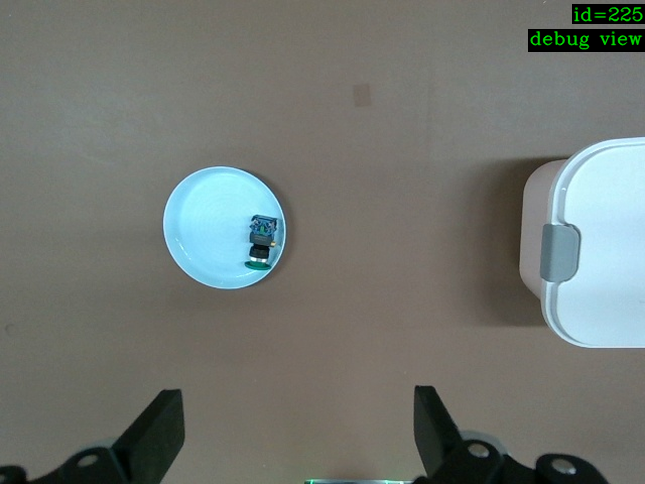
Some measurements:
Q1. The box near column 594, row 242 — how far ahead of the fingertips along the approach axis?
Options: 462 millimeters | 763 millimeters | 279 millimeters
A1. 279 millimeters

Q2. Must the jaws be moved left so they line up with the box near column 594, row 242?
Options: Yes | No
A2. No

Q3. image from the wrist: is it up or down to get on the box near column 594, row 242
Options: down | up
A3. up

